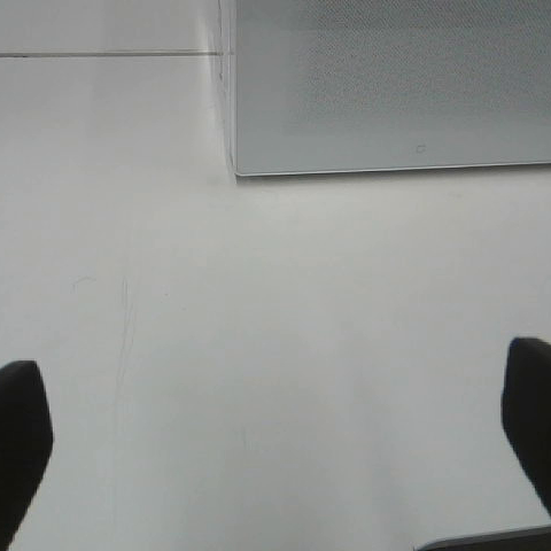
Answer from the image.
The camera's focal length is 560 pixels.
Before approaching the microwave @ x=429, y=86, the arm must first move 13.3 centimetres right and 3.1 centimetres up.
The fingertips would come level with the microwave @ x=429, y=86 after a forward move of 39.2 centimetres.
